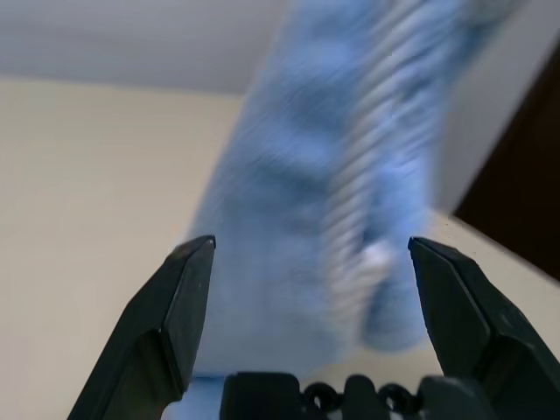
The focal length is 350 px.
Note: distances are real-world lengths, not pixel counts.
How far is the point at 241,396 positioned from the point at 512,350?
0.054 metres

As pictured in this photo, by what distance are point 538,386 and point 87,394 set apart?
8.2 centimetres

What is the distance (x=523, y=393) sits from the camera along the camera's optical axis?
6.7cm

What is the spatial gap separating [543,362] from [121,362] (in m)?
0.079

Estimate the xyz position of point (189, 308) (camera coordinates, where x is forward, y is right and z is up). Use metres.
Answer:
(0.089, -0.023, -0.024)

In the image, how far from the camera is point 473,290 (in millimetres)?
81

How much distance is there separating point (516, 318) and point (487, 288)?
1.0 cm

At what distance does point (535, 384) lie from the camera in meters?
0.064

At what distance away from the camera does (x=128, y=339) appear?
6.8 cm

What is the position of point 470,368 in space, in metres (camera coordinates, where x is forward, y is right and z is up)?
(0.076, 0.042, -0.035)

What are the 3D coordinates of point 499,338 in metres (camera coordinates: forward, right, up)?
(0.069, 0.044, -0.025)

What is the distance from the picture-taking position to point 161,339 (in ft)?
0.235

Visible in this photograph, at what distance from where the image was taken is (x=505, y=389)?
0.234 ft

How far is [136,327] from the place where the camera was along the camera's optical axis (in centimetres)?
7.1

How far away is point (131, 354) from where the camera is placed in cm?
6.6

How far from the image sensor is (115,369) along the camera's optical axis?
0.062m
